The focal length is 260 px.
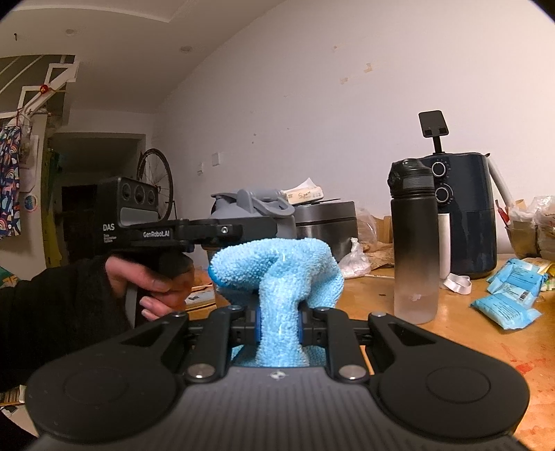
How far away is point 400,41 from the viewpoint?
0.813 m

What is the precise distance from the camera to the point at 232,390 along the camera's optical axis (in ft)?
0.159

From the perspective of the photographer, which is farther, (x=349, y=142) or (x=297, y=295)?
(x=349, y=142)

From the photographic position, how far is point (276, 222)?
21.7 cm

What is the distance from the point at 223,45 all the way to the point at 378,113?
145.9cm

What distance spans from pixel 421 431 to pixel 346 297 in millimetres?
508

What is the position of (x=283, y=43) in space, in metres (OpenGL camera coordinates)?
(0.042, 1.154, -1.252)

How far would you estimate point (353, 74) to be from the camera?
1.010 metres

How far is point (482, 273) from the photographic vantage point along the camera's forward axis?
449 mm

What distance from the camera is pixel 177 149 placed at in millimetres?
2185

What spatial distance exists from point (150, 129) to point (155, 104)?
34.0 cm

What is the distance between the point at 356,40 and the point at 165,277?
1.324 m

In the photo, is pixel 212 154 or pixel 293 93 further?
pixel 212 154

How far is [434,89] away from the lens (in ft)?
2.551

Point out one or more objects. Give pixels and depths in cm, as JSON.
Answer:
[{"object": "blue cloth", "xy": [278, 274], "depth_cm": 10.9}]

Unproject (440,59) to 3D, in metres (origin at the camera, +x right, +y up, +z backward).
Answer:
(0.682, 0.727, -0.718)

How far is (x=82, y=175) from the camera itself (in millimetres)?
3117

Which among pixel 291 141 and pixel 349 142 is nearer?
pixel 349 142
